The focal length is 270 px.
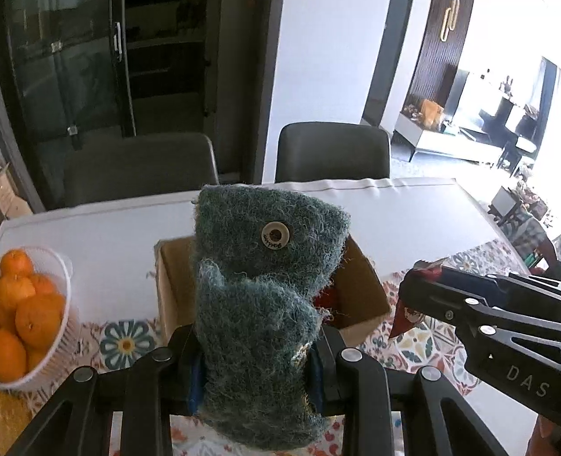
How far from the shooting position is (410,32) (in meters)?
1.993

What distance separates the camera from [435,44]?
1.923 m

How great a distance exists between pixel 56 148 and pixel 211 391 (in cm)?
170.7

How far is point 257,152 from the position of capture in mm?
1521

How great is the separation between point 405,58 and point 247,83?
1950mm

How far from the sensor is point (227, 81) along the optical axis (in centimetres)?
135.1

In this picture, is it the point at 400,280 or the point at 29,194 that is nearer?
the point at 400,280

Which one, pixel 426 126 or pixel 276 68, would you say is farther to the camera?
pixel 426 126

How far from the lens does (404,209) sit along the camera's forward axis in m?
0.653

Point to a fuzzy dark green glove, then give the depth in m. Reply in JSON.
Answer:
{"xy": [264, 289], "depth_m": 0.083}

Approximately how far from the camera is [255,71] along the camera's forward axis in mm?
1297

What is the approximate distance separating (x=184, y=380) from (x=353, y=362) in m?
0.051

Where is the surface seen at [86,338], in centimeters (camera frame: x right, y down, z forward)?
(-29.5, 17.0, 31.1)

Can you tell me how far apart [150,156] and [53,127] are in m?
1.155

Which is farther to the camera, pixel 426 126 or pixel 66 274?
pixel 426 126

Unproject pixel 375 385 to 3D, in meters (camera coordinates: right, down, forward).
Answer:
(0.027, 0.043, 0.063)

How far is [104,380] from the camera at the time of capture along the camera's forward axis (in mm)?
61

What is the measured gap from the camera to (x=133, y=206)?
52.1 centimetres
